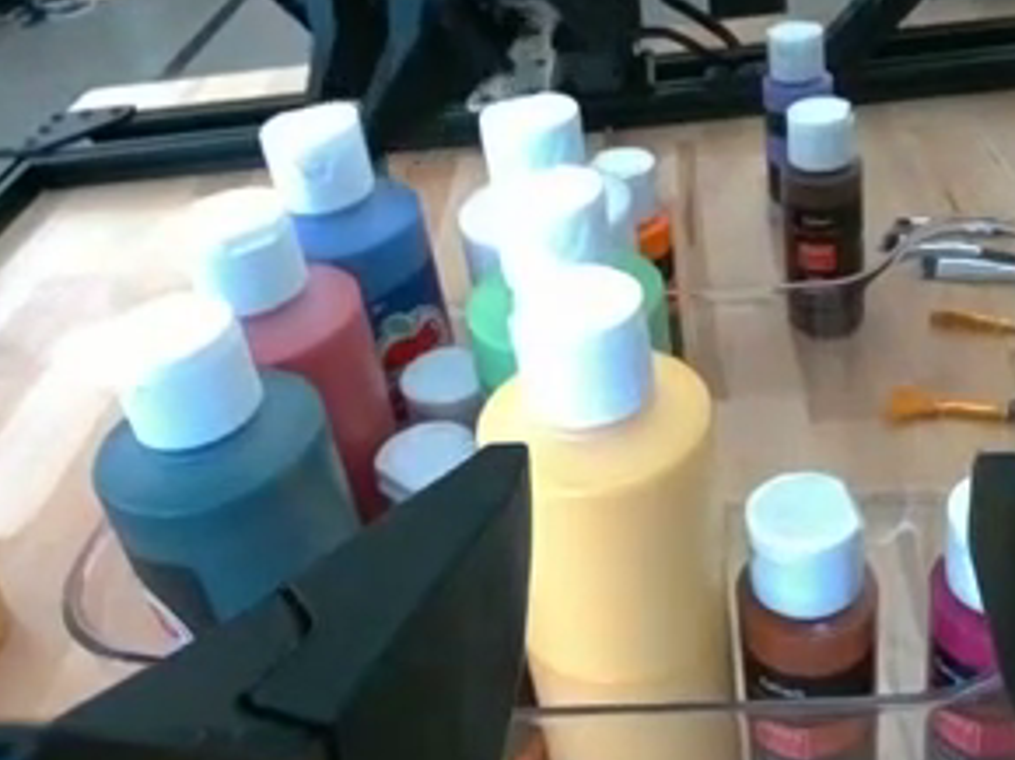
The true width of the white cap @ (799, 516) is 2.5 cm.
